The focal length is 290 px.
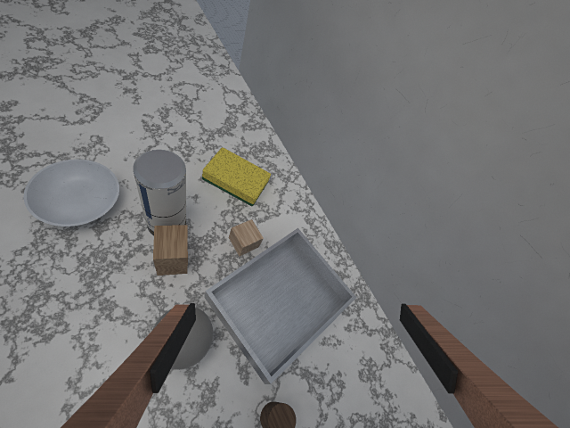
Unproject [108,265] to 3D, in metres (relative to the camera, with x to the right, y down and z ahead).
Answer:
(-0.227, 0.066, 0.373)

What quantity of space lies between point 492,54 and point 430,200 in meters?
0.260

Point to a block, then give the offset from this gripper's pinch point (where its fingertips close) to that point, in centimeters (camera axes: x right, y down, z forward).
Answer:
[170,250], offset (-14.1, 0.4, 22.8)

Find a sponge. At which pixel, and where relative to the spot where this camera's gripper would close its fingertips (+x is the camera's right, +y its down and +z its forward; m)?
[236, 176], offset (-0.083, -0.100, 0.350)

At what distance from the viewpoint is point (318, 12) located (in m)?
0.703

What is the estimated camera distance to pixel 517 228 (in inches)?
18.43

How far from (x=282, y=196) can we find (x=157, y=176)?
0.240m

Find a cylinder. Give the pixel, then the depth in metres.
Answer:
(278, 415), 0.311 metres

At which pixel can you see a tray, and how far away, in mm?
[279, 303], 408 mm

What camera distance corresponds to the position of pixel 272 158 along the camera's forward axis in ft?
1.782

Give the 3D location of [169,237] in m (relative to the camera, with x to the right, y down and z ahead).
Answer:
(-0.140, 0.029, 0.352)

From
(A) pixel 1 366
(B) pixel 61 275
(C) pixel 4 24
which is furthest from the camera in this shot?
(C) pixel 4 24

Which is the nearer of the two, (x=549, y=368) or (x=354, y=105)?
(x=549, y=368)

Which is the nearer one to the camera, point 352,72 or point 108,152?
point 108,152

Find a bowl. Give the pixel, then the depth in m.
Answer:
(71, 193), 0.401 m

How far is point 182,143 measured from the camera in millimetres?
501

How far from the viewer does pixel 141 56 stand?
0.577m

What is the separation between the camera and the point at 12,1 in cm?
55.3

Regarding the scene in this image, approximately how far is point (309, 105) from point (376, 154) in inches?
10.78

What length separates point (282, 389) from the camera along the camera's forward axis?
36.0 centimetres

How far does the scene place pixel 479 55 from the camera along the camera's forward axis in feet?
1.462

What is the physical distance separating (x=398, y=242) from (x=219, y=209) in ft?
1.461

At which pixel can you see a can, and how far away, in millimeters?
(161, 188), 303 millimeters
